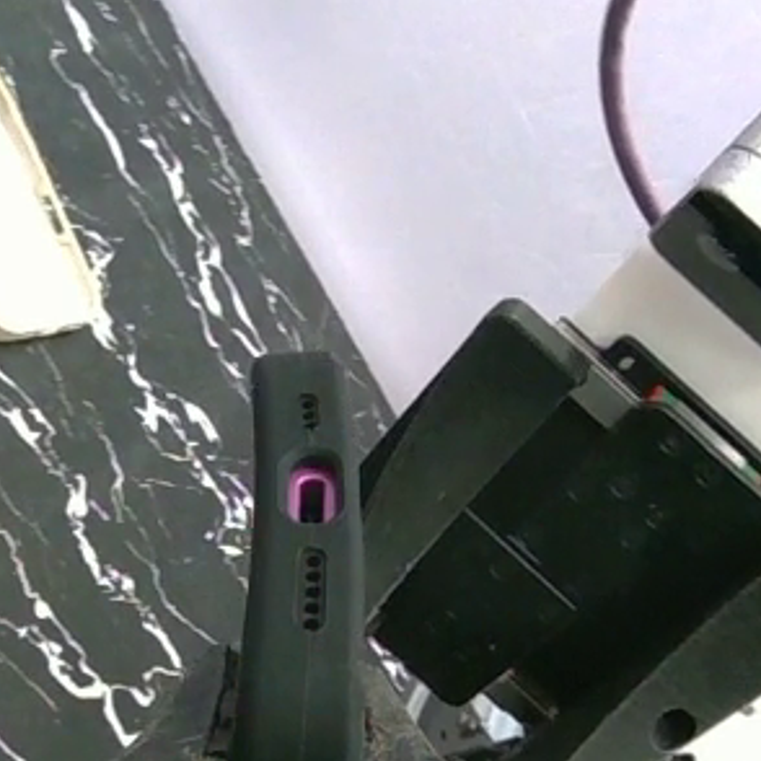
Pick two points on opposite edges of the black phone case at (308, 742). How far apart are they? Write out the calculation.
Actual size: about 1.2 cm
Endpoints: (234, 742), (361, 742)
Apparent size = 361 - 234 = 127 px
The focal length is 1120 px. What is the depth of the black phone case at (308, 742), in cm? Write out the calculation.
Distance = focal length * actual size / apparent size = 1120 * 1.2 / 127 = 10.6 cm
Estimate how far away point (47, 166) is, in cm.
53.7
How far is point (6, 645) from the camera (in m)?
0.410
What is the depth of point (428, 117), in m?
0.715
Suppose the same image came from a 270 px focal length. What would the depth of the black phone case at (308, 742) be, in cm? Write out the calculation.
Distance = focal length * actual size / apparent size = 270 * 1.2 / 127 = 2.6 cm
